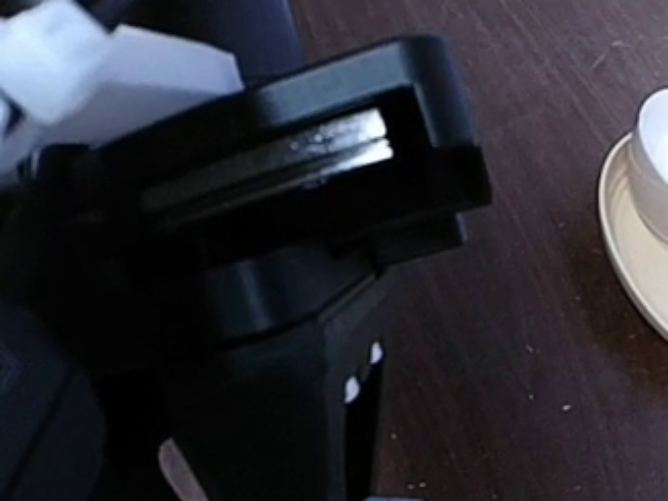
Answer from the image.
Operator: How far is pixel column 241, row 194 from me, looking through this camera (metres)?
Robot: Somewhere near 0.081 m.
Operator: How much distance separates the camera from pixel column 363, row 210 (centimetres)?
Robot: 8.4 cm from the camera.
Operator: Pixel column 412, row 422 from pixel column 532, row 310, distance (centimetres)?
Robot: Best guess: 10.2 cm.
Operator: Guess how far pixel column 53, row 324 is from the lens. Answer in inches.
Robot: 3.2 in from the camera.
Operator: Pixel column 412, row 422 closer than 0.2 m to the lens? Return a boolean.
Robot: False
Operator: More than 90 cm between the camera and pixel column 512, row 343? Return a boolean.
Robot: False
